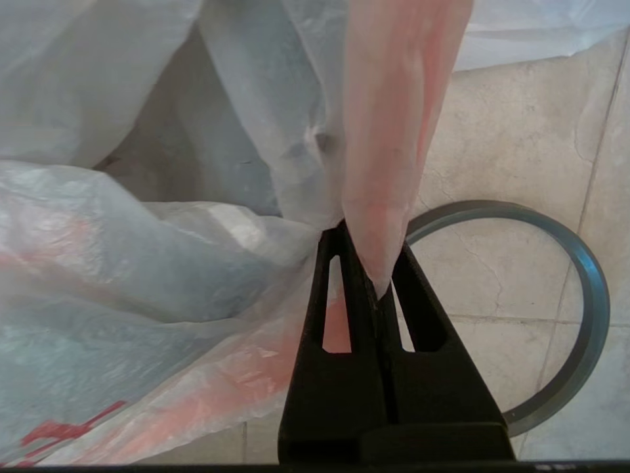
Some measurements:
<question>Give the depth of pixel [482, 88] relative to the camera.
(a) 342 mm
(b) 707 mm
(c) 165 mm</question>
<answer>(a) 342 mm</answer>
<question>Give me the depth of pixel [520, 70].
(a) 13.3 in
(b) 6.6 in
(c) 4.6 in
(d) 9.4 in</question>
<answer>(a) 13.3 in</answer>
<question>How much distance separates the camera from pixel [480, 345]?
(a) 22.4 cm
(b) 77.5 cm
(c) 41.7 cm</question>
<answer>(c) 41.7 cm</answer>
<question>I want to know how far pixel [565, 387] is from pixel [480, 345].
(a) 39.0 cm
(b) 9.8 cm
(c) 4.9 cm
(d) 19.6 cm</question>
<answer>(b) 9.8 cm</answer>
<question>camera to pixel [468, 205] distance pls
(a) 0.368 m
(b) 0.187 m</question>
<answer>(a) 0.368 m</answer>
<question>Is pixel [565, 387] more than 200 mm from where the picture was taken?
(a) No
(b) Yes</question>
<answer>(b) Yes</answer>
